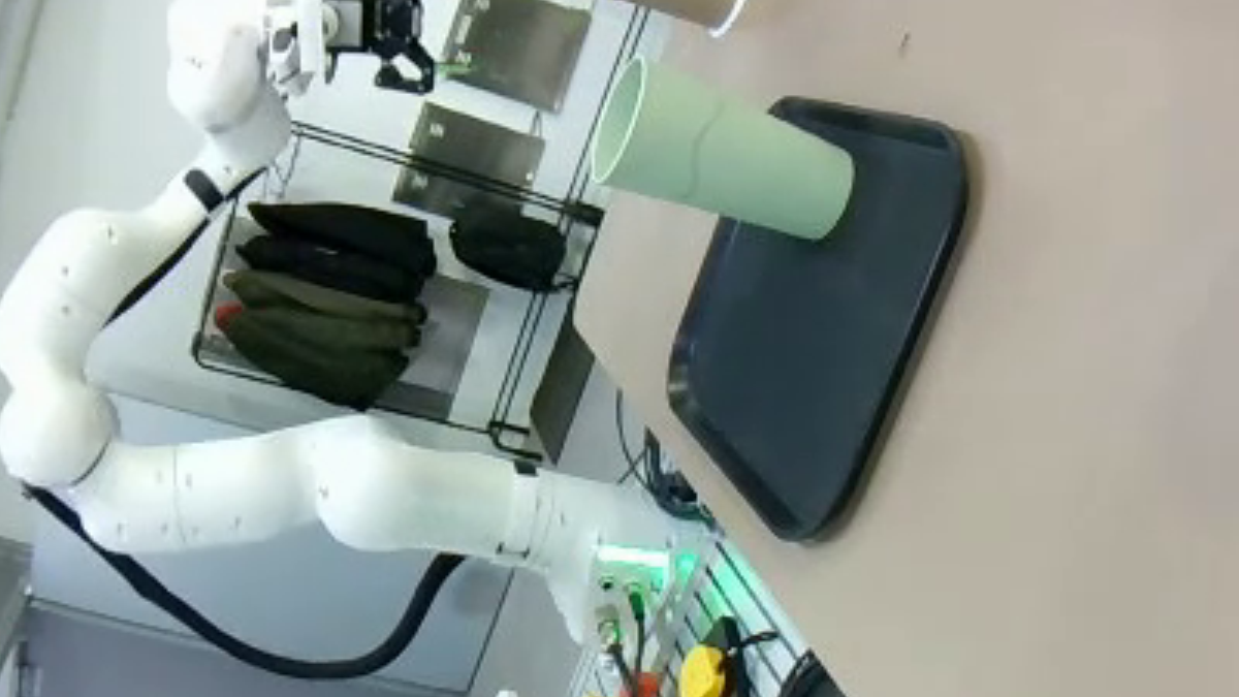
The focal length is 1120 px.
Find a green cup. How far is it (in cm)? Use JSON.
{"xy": [679, 140], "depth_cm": 66.7}
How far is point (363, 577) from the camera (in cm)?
448.6
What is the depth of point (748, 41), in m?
0.97
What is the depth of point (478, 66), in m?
4.27
